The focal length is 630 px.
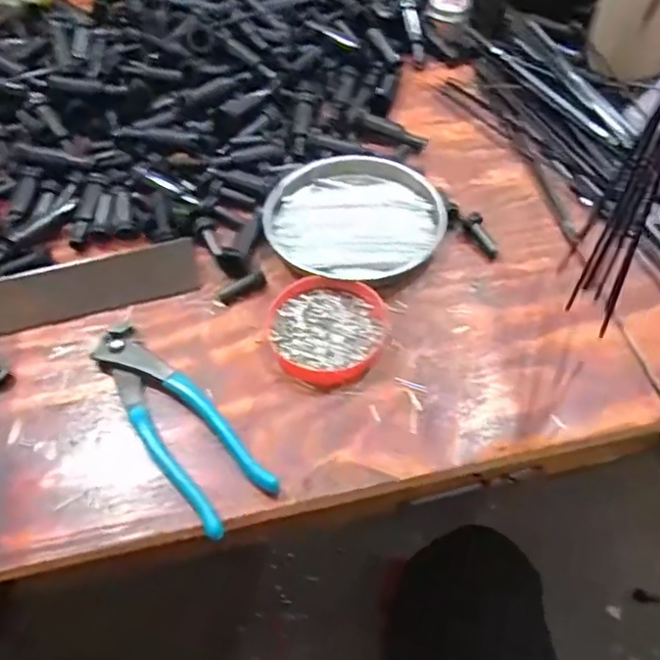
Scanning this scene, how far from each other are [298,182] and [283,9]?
0.878 feet

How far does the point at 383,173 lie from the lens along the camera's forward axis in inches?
20.52

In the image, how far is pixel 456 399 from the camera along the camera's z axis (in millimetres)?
403

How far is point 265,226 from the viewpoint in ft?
1.602

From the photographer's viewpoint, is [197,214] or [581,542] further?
[581,542]

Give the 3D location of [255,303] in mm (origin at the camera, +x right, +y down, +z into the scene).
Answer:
(-55, -20, 464)

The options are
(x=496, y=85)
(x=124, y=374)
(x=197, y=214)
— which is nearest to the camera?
(x=124, y=374)

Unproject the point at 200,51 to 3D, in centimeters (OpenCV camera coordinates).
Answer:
(-12.3, -26.4, 59.6)

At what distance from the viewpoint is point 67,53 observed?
1.977 ft

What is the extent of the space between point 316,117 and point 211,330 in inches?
9.20

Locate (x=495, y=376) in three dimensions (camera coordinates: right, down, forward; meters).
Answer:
(0.110, 0.031, 0.418)

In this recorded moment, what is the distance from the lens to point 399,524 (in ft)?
3.725

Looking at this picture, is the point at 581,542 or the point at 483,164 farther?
the point at 581,542

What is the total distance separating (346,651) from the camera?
1068 millimetres

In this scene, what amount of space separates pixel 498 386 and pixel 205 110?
350 mm

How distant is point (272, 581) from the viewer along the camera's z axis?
108.0cm

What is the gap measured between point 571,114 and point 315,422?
37.2 centimetres

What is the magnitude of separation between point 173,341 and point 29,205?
0.624ft

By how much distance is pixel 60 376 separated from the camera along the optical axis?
0.430 metres

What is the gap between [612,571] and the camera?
106.9 cm

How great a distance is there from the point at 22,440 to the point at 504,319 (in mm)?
333

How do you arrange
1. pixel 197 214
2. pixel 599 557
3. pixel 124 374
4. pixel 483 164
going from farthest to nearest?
1. pixel 599 557
2. pixel 483 164
3. pixel 197 214
4. pixel 124 374
